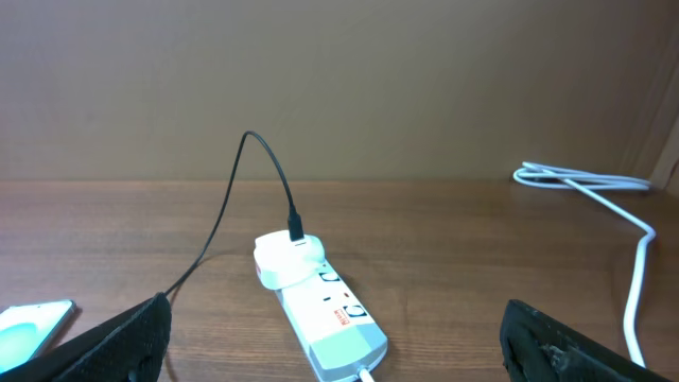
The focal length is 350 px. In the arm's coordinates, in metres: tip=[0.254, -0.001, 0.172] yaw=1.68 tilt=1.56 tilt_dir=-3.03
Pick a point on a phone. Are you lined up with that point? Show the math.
Phone: pixel (32, 323)
Where the gripper would land if lowered straight down: below the image
Error right in the image ≈ -0.295 m
Error up in the image ≈ 0.169 m
Image right, in the arm's axes = (cos(yaw), sin(yaw)) = (cos(1.68), sin(1.68)) = (-0.109, 0.994)
Image up, in the arm's axes = (-sin(yaw), cos(yaw)) = (-0.994, -0.109)
Move = error right · image right + error up · image up = -0.295 · (-0.109, 0.994) + 0.169 · (-0.994, -0.109) = (-0.136, -0.312) m
Goal = tip + move = (0.254, -0.001) + (-0.136, -0.312) = (0.118, -0.313) m
Distance to move = √((-0.136)² + (-0.312)²) = 0.340 m
Lined up (within 0.02 m)? 0.340 ≥ 0.02, so no
